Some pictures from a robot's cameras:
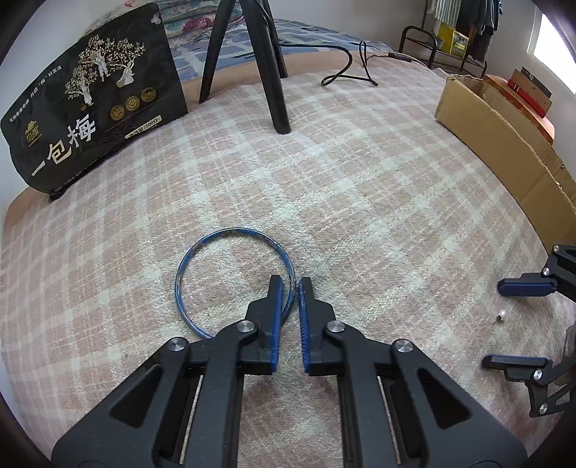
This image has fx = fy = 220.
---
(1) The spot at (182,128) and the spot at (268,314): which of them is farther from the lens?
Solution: spot at (182,128)
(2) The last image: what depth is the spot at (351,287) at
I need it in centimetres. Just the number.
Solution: 11.5
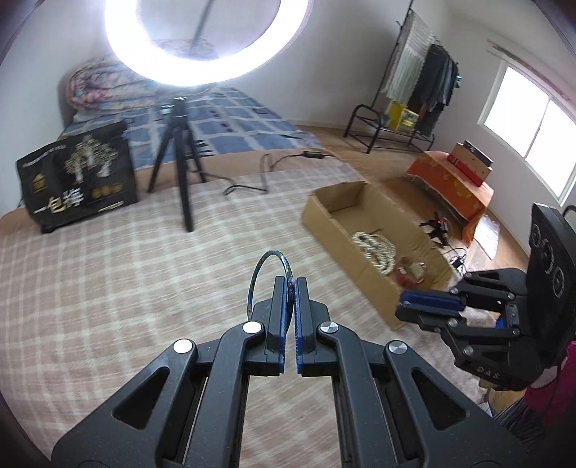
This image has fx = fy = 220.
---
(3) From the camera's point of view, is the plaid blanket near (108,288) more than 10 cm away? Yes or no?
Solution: yes
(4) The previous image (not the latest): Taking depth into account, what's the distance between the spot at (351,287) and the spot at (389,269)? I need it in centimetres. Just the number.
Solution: 2.6
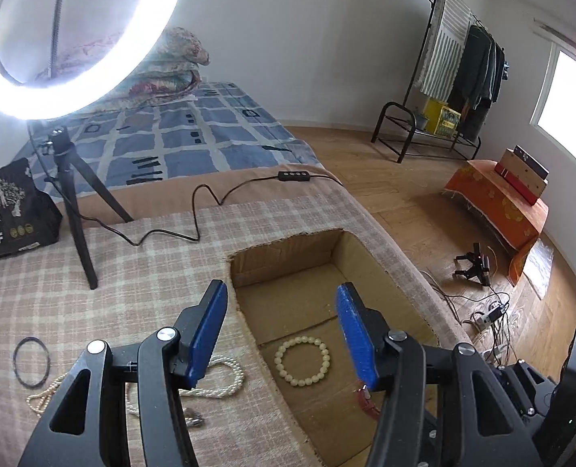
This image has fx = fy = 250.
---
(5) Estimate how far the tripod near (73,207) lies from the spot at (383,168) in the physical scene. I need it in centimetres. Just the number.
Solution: 155.1
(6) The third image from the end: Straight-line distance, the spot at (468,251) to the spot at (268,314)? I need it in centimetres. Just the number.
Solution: 14.5
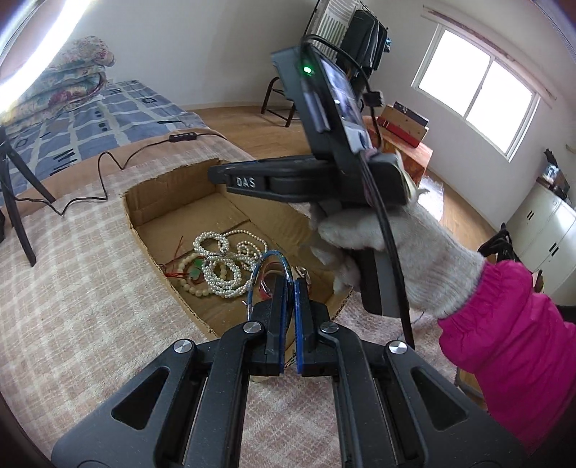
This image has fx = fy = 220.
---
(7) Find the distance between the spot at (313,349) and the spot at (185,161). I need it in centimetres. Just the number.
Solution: 42.0
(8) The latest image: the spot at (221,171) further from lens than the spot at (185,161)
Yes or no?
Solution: no
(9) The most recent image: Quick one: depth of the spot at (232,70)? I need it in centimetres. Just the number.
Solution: 144.4
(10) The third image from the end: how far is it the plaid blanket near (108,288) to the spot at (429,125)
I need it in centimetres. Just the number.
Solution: 280.9
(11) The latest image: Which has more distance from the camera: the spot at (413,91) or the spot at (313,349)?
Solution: spot at (413,91)
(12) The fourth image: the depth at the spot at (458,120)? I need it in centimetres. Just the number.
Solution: 207.6
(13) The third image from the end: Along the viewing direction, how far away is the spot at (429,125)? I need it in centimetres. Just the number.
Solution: 194.5
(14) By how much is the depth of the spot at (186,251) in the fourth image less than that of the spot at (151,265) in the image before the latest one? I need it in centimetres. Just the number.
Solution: 4.1
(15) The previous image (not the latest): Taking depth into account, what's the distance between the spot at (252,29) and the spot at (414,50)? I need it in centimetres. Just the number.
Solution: 141.6
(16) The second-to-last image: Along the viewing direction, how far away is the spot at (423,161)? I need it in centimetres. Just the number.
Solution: 177.4
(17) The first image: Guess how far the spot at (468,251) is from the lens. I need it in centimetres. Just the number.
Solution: 12.2
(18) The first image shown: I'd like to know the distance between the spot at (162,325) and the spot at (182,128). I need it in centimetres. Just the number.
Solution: 18.6
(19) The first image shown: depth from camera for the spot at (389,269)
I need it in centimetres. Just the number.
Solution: 11.9
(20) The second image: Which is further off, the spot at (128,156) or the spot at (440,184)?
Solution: spot at (440,184)
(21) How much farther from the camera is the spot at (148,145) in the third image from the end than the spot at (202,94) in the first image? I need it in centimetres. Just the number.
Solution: 27.1
